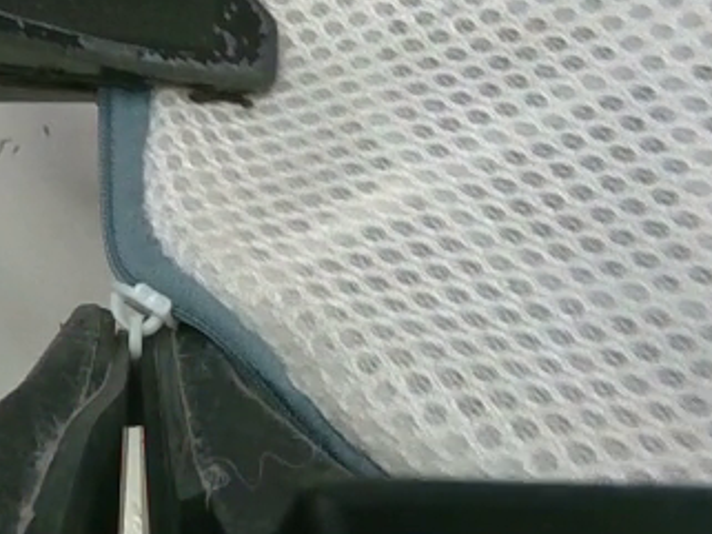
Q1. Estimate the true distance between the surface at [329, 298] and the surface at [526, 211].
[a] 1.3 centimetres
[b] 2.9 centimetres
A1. b

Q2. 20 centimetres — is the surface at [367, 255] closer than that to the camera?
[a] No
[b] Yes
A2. b

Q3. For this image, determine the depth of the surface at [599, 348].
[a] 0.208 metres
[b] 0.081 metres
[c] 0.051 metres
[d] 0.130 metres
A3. d

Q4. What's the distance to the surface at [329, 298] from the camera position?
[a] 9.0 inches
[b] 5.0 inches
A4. b

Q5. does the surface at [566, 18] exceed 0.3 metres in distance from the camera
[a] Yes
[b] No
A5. b

